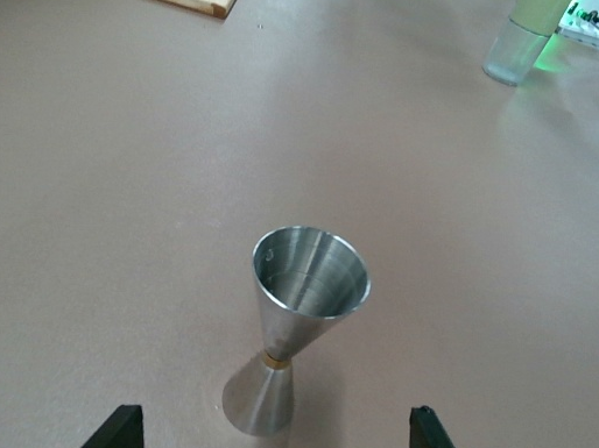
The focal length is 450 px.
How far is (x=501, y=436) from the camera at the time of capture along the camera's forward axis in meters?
0.271

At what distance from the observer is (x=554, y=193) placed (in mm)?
514

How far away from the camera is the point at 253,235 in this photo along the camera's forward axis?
0.343 m

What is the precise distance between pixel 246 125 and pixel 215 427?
11.70 inches

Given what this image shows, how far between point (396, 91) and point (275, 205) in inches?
12.36

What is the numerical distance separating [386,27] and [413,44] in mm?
61

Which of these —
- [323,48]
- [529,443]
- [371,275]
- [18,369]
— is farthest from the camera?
[323,48]

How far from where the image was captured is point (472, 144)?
547 millimetres

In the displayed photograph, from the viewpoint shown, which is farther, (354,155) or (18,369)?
(354,155)

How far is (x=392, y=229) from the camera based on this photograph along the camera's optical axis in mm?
390

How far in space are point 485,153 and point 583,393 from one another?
30.9cm

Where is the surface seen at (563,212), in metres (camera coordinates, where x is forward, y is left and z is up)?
(0.489, -0.290, 0.013)

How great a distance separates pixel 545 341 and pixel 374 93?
0.360 metres

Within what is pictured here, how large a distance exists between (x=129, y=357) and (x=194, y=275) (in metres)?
0.071

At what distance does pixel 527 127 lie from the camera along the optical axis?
63.2 centimetres

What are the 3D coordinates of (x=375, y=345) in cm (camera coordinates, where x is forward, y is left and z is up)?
(29.8, -5.1, -8.1)

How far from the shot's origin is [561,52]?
3.172 ft

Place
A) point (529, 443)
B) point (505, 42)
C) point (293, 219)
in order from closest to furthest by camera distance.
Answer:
point (529, 443) → point (293, 219) → point (505, 42)

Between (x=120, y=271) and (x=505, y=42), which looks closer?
(x=120, y=271)

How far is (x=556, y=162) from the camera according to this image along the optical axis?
577 millimetres

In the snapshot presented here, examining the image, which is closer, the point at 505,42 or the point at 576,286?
the point at 576,286

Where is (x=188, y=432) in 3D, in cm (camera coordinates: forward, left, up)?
(22.8, 5.7, -10.8)

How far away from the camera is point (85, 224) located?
310 mm
